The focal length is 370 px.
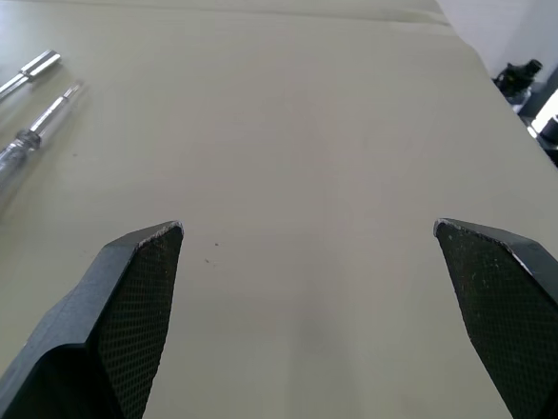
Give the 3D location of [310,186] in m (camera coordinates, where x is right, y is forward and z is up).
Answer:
(0.016, 0.192, 0.012)

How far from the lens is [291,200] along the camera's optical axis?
0.601ft

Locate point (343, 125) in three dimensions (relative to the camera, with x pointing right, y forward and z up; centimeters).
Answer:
(4.0, 23.0, 5.2)

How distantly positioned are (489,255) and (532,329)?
0.056 feet

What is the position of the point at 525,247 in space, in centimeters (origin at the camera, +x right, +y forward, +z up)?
(4.9, 7.3, -0.7)

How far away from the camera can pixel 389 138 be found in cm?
22.5

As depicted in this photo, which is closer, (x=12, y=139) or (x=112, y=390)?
(x=112, y=390)

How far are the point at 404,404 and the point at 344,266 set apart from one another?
58 millimetres

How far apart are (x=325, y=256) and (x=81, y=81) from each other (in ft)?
0.661

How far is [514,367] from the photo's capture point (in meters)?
0.070

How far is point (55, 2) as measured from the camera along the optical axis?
31.9 centimetres

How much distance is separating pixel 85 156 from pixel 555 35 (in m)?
1.107

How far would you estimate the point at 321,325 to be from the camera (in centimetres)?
13.9

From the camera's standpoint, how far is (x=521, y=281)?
6.8 cm

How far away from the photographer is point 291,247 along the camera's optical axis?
0.532 ft

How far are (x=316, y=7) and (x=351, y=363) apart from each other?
1.091 ft

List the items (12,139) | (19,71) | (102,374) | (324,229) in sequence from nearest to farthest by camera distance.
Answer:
1. (102,374)
2. (324,229)
3. (12,139)
4. (19,71)

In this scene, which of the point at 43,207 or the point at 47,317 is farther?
the point at 43,207

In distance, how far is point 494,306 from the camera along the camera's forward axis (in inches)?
3.01

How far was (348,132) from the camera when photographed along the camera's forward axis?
22.5 cm

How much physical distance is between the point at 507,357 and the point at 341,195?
0.402 ft

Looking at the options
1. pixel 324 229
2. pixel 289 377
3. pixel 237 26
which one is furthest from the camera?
pixel 237 26

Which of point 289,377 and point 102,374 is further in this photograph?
point 289,377
